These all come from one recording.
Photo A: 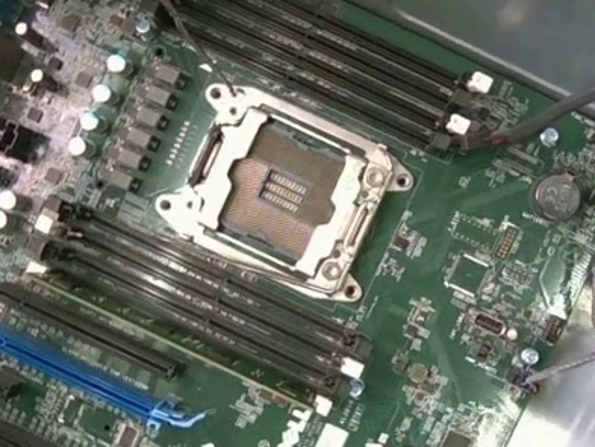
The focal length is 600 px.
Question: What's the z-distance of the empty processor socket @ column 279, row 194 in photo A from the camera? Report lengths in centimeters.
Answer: approximately 27.9 cm

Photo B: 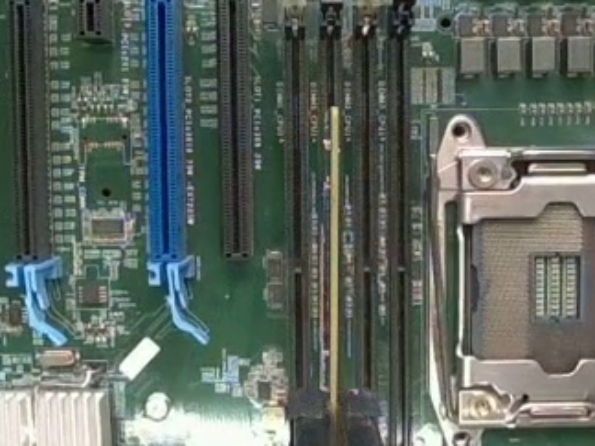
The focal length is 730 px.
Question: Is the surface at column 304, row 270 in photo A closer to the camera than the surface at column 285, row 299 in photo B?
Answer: no

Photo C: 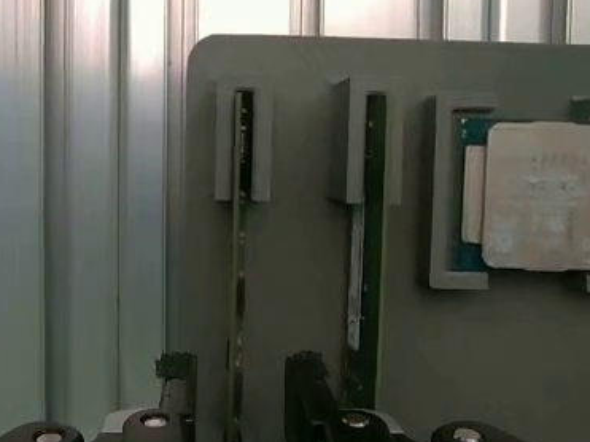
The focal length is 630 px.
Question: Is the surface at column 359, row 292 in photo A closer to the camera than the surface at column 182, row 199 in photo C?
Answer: no

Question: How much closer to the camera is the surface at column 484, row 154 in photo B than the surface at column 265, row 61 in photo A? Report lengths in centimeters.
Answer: 6.9 cm

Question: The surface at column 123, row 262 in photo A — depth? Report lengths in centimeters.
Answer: approximately 28.3 cm

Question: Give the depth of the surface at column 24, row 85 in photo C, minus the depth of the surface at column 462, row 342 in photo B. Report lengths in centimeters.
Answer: -3.1 cm

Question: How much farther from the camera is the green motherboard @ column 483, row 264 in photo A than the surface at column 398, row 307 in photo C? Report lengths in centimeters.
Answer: 6.5 cm

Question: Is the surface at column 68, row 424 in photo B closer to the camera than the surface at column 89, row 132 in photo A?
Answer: yes

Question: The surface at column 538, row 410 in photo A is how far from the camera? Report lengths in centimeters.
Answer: approximately 27.5 cm

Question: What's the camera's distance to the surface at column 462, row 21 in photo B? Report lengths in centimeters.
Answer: approximately 21.3 cm

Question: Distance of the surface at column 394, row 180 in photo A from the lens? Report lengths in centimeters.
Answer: approximately 27.4 cm

